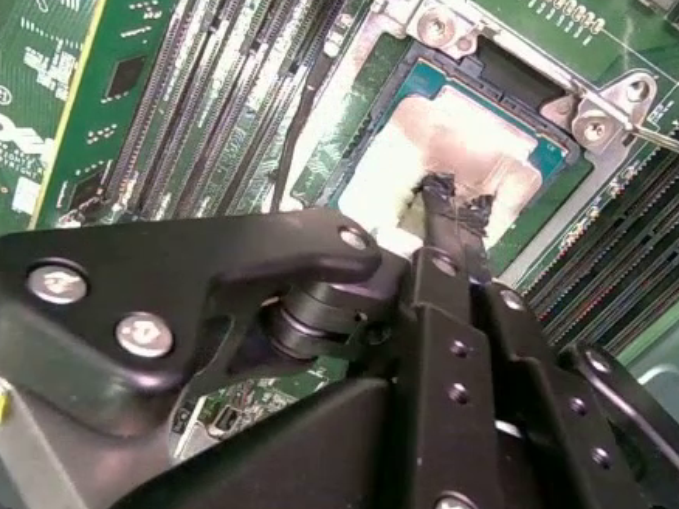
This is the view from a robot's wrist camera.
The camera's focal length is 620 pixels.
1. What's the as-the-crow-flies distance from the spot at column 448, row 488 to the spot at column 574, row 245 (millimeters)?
126
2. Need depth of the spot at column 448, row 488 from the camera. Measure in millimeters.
64
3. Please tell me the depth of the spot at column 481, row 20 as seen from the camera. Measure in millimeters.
140
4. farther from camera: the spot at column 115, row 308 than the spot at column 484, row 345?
no
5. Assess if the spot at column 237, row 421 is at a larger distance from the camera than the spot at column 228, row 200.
yes
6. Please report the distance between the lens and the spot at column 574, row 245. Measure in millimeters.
173
